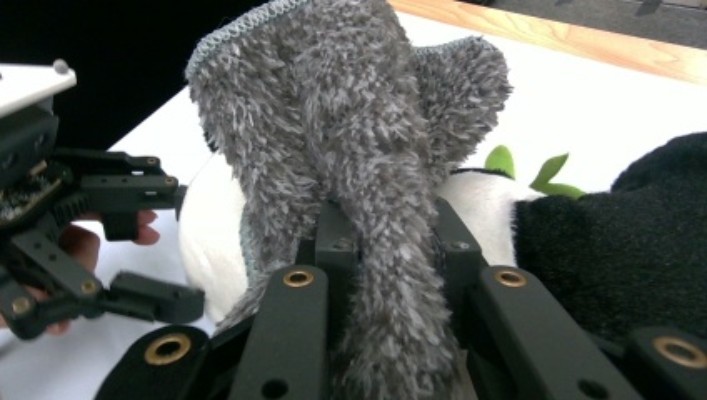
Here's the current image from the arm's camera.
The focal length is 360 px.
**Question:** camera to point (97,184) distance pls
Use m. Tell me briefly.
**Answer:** Point (97,184) sits 0.218 metres from the camera.

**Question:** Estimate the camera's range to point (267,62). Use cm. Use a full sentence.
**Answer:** In this image, the depth of point (267,62) is roughly 10.1 centimetres.

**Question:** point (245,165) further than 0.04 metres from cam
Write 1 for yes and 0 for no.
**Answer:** 1

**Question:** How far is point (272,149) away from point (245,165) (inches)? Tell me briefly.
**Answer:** Going straight from point (272,149) to point (245,165) covers 0.3 inches.

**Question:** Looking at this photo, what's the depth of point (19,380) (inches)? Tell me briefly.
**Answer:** The camera is separated from point (19,380) by 10.9 inches.

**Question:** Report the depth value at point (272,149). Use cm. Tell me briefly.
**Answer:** From the lens, point (272,149) is about 9.8 centimetres away.

